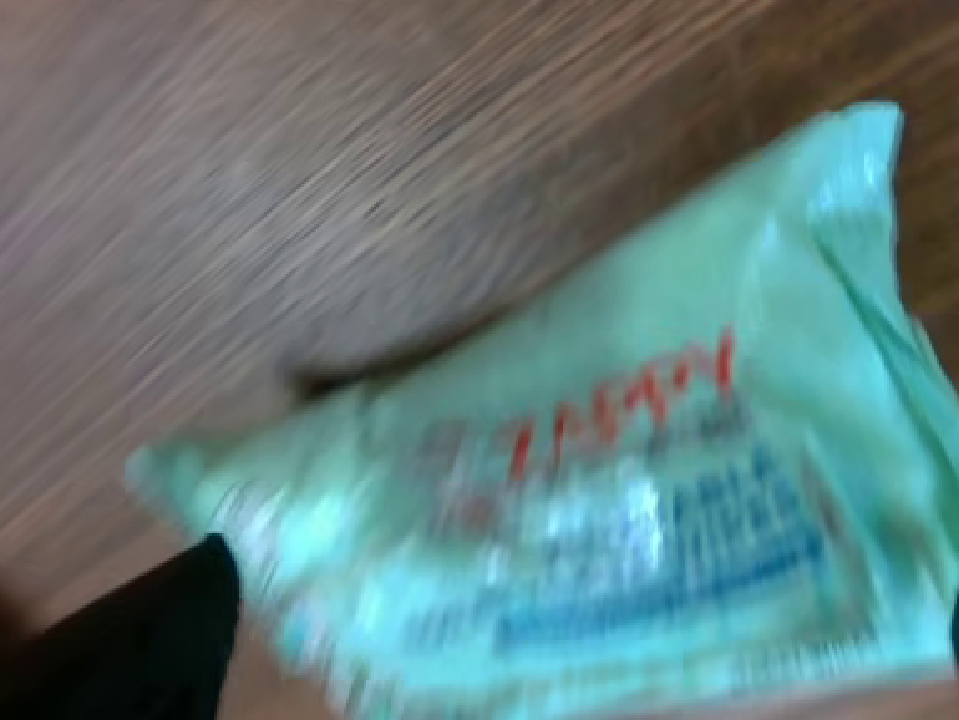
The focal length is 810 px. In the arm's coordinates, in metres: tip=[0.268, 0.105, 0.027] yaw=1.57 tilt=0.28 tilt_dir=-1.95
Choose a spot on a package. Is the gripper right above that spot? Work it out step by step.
Package: pixel (633, 516)
Spot straight below the gripper: (635, 482)
Offset right in the image ≈ 0.000 m
Offset up in the image ≈ -0.005 m
Image right, in the arm's axes = (cos(yaw), sin(yaw)) = (cos(1.57), sin(1.57)) = (0.001, 1.000)
Image up, in the arm's axes = (-sin(yaw), cos(yaw)) = (-1.000, 0.001)
Move = offset right × image right + offset up × image up = 0.000 × (0.001, 1.000) + (-0.005) × (-1.000, 0.001) = (0.005, 0.000) m
Target = tip + move = (0.268, 0.105) + (0.005, 0.000) = (0.273, 0.105) m
Length of the move = √(0.005² + 0.000²) = 0.005 m
Lined up (within 0.02 m)? 0.005 < 0.02, so yes
